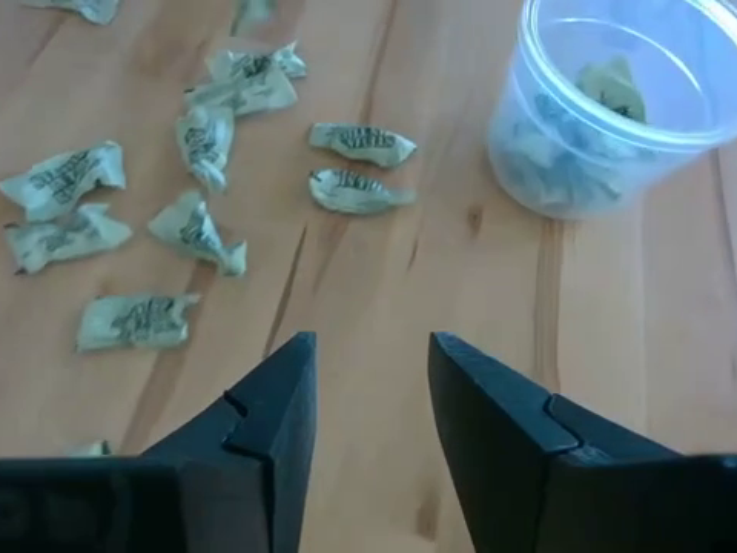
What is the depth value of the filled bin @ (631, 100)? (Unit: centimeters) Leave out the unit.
24

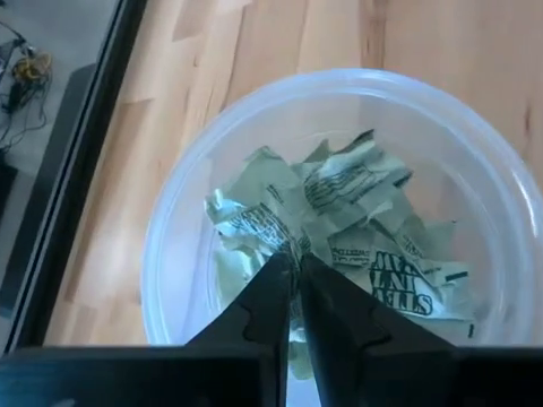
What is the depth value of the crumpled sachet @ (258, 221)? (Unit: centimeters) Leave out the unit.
11

